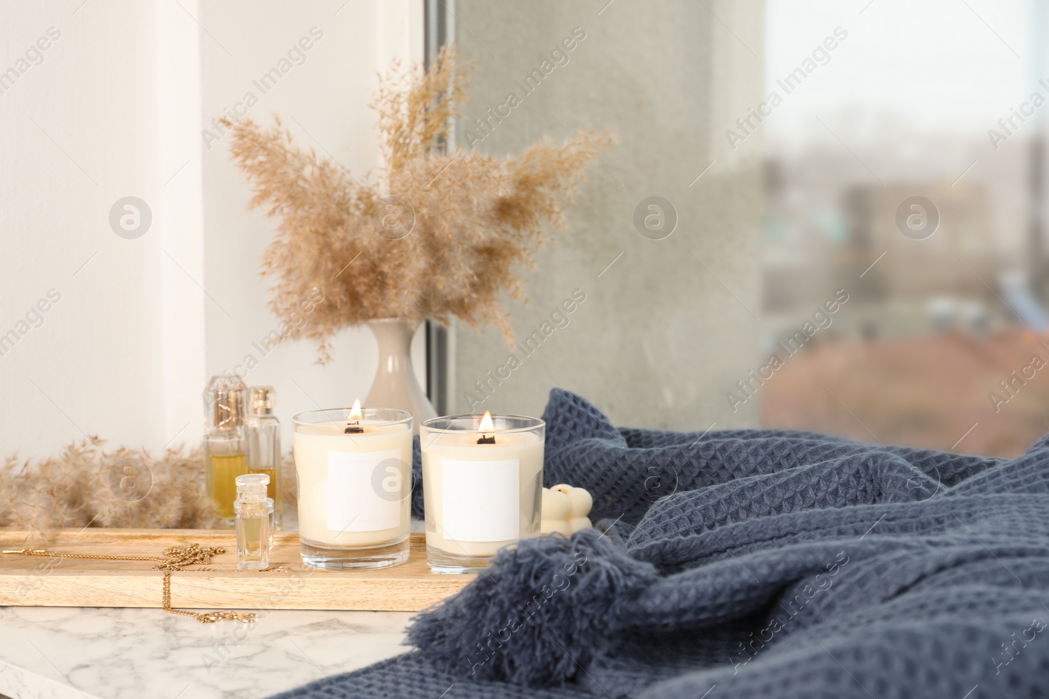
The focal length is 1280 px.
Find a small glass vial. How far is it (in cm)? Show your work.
Pixel: (265, 443)
Edges: (258, 386), (277, 527)
Apparent size = √((277 - 258)² + (527 - 386)²) = 142 px
True size ≈ 10.1 cm
Distance = focal length · true size / apparent size = 1280 · 10.1 / 142 = 91.0 cm
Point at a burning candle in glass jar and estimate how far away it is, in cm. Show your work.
Pixel: (354, 487)
Edges: (354, 403), (354, 568)
Apparent size = 568 - 403 = 165 px
True size ≈ 9.6 cm
Distance = focal length · true size / apparent size = 1280 · 9.6 / 165 = 74.5 cm
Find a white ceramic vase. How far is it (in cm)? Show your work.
Pixel: (398, 372)
Edges: (385, 319), (412, 433)
Apparent size = √((412 - 385)² + (433 - 319)²) = 117 px
True size ≈ 9.5 cm
Distance = focal length · true size / apparent size = 1280 · 9.5 / 117 = 103.9 cm
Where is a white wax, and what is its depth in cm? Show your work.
Pixel: (485, 500)
Edges: (429, 545), (534, 433)
Apparent size = √((534 - 429)² + (545 - 433)²) = 154 px
True size ≈ 8.7 cm
Distance = focal length · true size / apparent size = 1280 · 8.7 / 154 = 72.3 cm
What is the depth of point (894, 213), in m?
1.042
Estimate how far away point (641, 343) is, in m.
1.214
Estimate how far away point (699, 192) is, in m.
1.165
